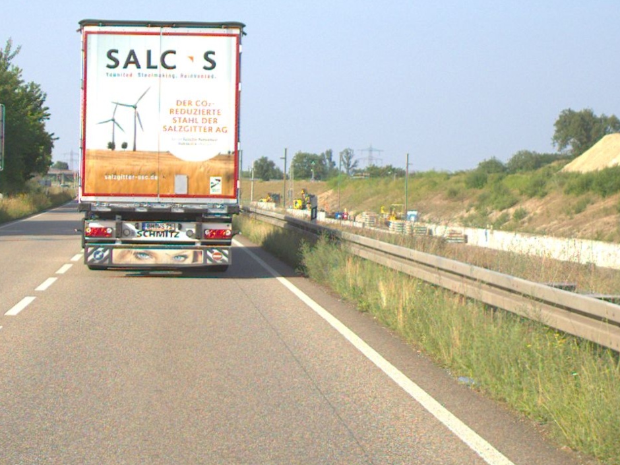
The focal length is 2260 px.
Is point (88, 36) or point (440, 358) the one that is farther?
point (88, 36)

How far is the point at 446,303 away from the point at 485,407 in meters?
6.53

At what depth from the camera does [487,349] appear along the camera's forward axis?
1770cm

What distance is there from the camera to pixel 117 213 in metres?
34.8

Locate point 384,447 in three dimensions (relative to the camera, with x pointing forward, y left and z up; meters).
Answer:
(13.59, -0.44, -1.28)

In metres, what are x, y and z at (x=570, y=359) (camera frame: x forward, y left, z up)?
(14.87, -1.70, -0.82)

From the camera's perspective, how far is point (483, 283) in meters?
22.3

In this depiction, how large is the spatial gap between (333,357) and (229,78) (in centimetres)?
1500

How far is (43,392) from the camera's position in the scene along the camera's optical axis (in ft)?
54.5

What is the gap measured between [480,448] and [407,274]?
16089 millimetres

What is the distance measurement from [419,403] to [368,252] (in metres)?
17.5

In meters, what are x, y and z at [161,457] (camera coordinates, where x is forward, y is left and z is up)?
(12.90, 0.85, -1.28)

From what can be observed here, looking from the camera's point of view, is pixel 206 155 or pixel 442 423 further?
pixel 206 155

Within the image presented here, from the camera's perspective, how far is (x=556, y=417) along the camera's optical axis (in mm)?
14413

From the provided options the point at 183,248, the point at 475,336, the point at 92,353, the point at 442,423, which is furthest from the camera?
the point at 183,248

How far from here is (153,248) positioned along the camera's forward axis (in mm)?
41319

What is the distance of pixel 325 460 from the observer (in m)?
12.8

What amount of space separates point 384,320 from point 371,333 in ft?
7.36

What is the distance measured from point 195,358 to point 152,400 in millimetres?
4030

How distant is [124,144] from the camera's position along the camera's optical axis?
3481 centimetres

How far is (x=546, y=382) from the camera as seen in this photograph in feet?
52.0

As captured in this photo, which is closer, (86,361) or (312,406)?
(312,406)

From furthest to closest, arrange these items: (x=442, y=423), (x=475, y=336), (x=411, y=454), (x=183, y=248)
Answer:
1. (x=183, y=248)
2. (x=475, y=336)
3. (x=442, y=423)
4. (x=411, y=454)
